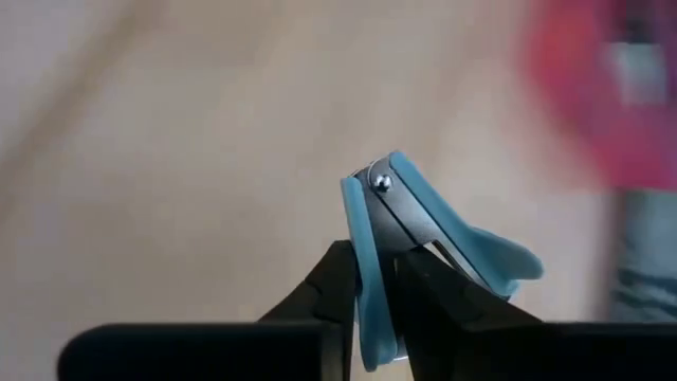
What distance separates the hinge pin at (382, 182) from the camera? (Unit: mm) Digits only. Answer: 94
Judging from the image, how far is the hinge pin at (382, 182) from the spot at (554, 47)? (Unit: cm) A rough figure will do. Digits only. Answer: 31
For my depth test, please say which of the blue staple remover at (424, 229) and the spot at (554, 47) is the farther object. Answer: spot at (554, 47)
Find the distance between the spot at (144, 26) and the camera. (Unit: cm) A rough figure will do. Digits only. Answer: 13
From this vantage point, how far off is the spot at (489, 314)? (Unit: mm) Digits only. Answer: 59
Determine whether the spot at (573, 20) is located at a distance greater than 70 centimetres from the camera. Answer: no
